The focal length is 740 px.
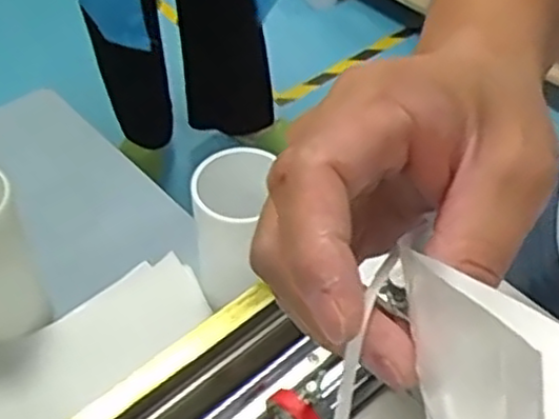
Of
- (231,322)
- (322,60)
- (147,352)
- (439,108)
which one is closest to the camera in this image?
(439,108)

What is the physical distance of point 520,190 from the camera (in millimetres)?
209

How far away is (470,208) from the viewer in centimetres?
21.0

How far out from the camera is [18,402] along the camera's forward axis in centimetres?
67.4

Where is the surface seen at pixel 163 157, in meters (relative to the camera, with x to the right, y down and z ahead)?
(-0.258, -0.116, 1.643)

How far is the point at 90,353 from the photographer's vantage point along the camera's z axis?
28.29 inches

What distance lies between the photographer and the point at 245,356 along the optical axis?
19.52 inches

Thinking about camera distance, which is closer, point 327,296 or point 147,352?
point 327,296

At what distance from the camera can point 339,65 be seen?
2.05 m

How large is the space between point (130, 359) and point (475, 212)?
56.6cm

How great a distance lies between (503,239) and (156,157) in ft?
4.81

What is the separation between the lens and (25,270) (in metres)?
0.67

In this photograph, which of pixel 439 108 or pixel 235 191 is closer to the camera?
pixel 439 108

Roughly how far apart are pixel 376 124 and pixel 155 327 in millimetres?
585

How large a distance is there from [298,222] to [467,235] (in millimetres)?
55

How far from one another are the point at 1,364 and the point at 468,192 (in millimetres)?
597

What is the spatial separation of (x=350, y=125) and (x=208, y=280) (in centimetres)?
60.5

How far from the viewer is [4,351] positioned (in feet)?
2.30

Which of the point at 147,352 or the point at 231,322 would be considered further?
the point at 147,352

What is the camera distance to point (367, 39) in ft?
7.15

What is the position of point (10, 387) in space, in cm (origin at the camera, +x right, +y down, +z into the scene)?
(-25.1, 16.6, 68.2)

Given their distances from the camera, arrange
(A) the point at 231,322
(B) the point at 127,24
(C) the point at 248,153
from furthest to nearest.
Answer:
(B) the point at 127,24
(C) the point at 248,153
(A) the point at 231,322

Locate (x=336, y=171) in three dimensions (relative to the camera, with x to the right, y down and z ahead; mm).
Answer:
(14, -9, 184)
